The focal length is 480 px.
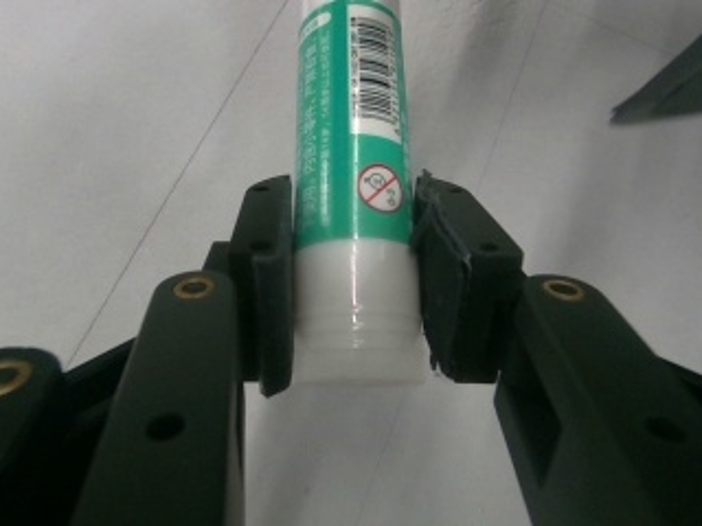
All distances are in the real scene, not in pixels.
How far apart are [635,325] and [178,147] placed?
162mm

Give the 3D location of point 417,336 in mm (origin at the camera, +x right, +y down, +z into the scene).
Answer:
(12, 13, 86)

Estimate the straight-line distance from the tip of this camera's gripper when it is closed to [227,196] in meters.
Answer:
0.061

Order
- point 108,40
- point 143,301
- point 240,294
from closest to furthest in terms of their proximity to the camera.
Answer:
point 240,294 → point 143,301 → point 108,40

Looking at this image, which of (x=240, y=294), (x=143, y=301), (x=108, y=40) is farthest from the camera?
(x=108, y=40)

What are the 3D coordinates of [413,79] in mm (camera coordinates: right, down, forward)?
(23, -67, 177)

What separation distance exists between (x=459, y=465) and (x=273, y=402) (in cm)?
5.8

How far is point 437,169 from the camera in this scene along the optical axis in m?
0.168

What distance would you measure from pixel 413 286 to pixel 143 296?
0.299 feet

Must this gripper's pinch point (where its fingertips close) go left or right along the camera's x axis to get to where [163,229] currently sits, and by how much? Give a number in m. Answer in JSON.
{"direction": "left", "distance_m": 0.057}

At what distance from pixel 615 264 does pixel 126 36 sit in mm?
188

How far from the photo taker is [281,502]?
130 millimetres

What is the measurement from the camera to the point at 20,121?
0.484ft

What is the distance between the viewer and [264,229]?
80 mm

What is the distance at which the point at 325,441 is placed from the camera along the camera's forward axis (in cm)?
13.7

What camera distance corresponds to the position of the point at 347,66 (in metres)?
0.091

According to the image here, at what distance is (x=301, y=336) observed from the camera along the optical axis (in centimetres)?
8.0

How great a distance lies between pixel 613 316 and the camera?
0.231 ft

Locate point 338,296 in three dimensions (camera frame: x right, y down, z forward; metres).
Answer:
(-0.002, 0.006, 0.078)

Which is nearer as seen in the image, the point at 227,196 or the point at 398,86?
the point at 398,86

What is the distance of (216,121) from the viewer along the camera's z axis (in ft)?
0.522

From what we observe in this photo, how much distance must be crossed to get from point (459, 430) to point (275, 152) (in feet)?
0.347

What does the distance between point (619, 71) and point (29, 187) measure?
219mm

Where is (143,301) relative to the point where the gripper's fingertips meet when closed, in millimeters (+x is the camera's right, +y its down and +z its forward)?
(-60, 16, 31)

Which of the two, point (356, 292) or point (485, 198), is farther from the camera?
point (485, 198)

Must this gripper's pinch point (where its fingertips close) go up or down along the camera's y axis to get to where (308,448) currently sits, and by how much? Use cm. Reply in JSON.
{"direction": "down", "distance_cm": 5.8}

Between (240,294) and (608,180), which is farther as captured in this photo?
(608,180)
